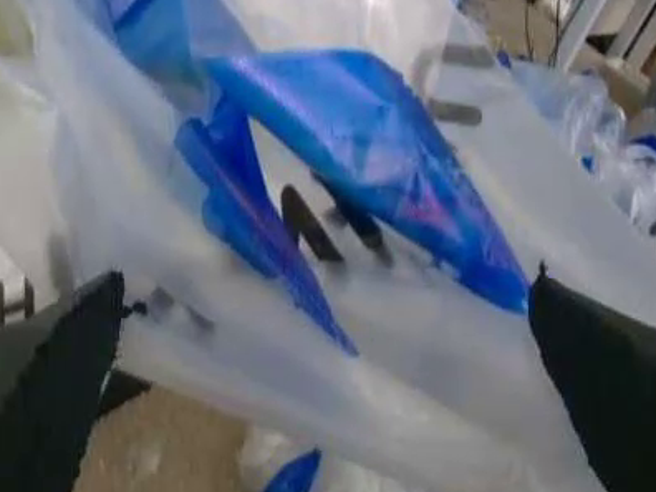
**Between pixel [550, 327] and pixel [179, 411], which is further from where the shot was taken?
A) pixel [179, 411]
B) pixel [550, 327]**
A

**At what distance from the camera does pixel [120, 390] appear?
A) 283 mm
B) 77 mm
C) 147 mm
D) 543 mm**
D

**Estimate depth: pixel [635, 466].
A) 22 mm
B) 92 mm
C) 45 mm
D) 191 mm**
B

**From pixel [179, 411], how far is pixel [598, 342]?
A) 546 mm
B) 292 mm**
A

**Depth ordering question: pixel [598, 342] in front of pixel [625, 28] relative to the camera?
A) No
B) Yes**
B

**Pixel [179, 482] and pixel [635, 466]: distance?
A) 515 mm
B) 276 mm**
A

